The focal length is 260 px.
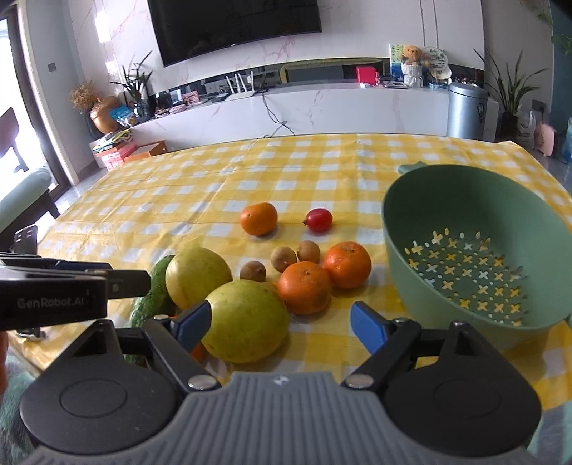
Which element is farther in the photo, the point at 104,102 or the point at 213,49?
the point at 104,102

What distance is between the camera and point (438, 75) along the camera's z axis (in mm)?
1311

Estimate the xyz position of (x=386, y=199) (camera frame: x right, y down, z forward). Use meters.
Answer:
(0.086, -0.034, 0.208)

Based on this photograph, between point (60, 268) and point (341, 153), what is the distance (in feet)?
1.488

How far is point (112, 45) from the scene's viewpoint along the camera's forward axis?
1528 millimetres

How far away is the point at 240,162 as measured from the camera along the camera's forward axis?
1.652 ft

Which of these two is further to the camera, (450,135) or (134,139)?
(134,139)

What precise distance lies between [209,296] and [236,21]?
1913 mm

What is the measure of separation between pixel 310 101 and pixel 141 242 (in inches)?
59.76

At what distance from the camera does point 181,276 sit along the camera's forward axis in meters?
0.218

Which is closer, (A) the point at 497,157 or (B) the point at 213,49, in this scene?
(A) the point at 497,157

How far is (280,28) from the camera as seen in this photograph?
134.5 centimetres

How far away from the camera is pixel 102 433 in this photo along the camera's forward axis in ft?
0.107

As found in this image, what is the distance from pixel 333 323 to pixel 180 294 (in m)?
0.134

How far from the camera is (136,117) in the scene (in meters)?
1.861

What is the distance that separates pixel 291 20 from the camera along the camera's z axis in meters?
1.293

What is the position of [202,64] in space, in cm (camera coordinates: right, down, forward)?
(-60.5, -134.7, 165.9)

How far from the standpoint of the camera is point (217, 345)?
174 millimetres

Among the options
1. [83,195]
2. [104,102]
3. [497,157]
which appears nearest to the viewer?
[497,157]

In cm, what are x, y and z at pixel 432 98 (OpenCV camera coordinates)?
(93.8, -88.7, 131.2)

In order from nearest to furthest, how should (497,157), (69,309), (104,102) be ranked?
(69,309) → (497,157) → (104,102)

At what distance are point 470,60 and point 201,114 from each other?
200.6cm

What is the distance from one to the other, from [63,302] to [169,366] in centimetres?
6.0
